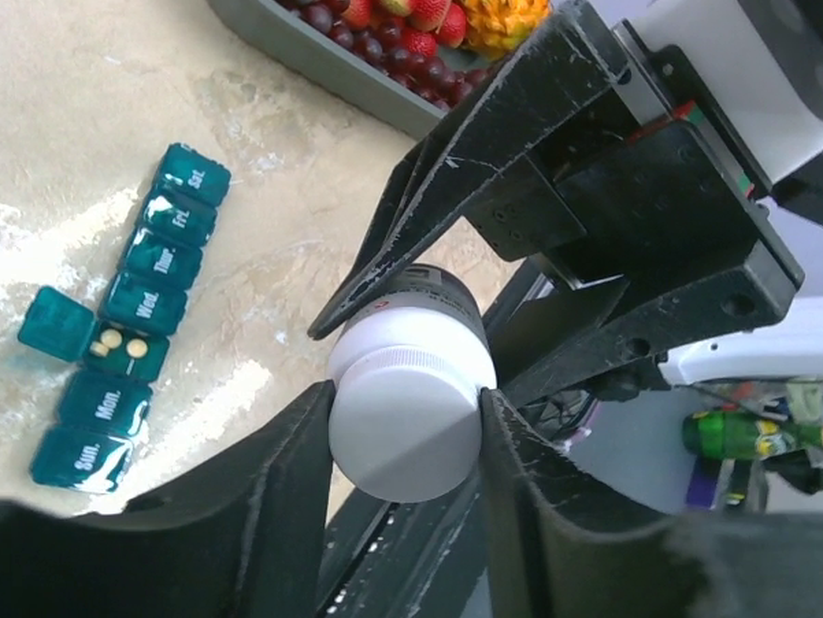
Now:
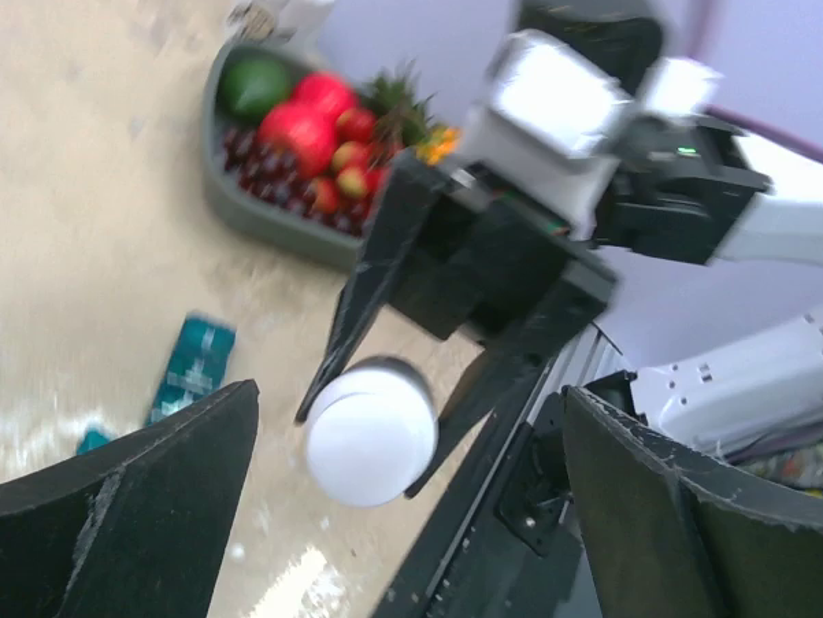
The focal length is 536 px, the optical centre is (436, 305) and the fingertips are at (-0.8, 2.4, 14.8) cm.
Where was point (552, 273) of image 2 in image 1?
[710, 244]
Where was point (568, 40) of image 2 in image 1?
out of view
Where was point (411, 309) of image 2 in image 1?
[478, 214]
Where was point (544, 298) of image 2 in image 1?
[697, 281]
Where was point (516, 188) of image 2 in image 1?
[710, 106]
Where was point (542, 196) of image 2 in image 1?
[742, 130]
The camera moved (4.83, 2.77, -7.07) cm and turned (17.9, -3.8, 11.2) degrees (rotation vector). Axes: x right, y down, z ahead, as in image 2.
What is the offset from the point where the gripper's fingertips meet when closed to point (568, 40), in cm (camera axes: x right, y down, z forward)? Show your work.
Same point in image 1: out of view, so can't triangulate
Depth ≈ 22.6 cm
Right of the camera ≈ 5.7 cm
Down from the camera ≈ -11.3 cm
From the fingertips = (right, down, depth) − fingertips = (5.7, -11.3, 22.6) − (-0.8, 2.4, 14.8) = (6.5, -13.7, 7.8) cm
Would closing now pinch that exact spot? no
